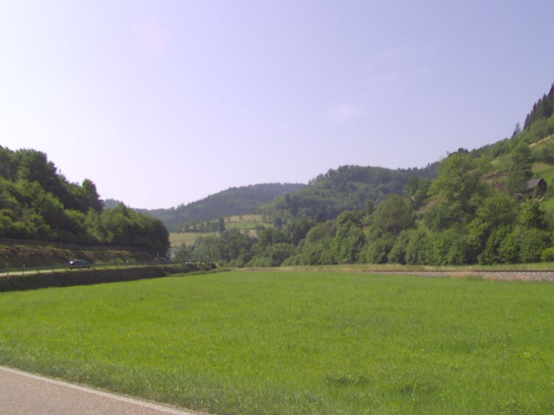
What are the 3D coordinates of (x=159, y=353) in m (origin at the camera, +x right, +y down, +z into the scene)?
(-2.89, 3.54, 15.01)

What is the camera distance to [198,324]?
1036 inches

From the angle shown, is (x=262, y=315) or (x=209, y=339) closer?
(x=209, y=339)

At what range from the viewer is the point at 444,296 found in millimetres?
33867

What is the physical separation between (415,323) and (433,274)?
169ft

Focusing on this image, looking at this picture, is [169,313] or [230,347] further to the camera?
[169,313]

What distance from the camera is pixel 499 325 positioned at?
19.0m

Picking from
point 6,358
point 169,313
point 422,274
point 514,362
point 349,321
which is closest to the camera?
point 6,358

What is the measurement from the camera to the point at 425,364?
40.6 ft

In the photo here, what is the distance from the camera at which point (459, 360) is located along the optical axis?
12836 mm

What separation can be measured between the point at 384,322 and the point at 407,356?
744cm

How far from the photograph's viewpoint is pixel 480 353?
44.4 ft

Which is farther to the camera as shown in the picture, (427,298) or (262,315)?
(427,298)

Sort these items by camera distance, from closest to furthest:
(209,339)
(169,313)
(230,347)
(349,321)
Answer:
1. (230,347)
2. (209,339)
3. (349,321)
4. (169,313)

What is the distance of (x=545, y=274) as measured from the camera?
53.0 meters

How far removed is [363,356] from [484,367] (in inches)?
121

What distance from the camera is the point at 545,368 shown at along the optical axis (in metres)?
11.3

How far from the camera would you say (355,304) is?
31.8 m

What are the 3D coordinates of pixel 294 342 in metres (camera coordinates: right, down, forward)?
(0.54, 3.80, 17.21)

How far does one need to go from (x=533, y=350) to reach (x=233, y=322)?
48.9 feet

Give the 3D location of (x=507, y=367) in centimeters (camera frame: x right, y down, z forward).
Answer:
(457, 307, 1146)

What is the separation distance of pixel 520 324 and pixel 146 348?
469 inches

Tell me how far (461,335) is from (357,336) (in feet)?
10.1
